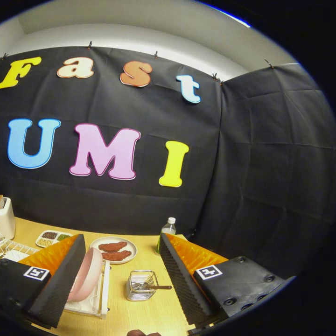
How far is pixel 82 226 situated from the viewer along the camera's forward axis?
68.2cm

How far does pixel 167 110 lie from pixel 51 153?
704mm

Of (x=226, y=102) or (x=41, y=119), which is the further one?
(x=226, y=102)

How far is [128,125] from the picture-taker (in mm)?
765

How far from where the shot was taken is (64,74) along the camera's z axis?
569 millimetres

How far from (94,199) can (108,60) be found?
978mm

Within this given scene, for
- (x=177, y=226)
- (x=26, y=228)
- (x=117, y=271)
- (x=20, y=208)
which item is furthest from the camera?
(x=177, y=226)

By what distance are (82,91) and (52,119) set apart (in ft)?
0.80

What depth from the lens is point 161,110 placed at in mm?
846

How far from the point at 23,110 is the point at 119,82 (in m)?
0.58

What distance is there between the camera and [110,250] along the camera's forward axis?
0.52 metres

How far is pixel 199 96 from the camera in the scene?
38.35 inches

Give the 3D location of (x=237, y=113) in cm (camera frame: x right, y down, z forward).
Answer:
(53.5, -44.7, 97.2)

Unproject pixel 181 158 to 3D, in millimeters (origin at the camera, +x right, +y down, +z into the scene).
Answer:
(88, -66, 925)

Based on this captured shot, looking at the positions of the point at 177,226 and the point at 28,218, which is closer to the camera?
the point at 28,218

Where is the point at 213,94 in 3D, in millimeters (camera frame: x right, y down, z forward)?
(400, -648, 1041)

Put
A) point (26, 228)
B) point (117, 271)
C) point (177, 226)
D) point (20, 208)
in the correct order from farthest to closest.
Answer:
1. point (177, 226)
2. point (20, 208)
3. point (26, 228)
4. point (117, 271)

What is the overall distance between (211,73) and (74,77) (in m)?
1.10

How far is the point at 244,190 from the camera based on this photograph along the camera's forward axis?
2.893ft

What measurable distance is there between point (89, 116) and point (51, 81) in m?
0.37

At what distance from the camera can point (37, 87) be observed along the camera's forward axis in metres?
0.50

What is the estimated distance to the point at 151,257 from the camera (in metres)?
0.55

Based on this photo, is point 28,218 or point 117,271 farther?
point 28,218
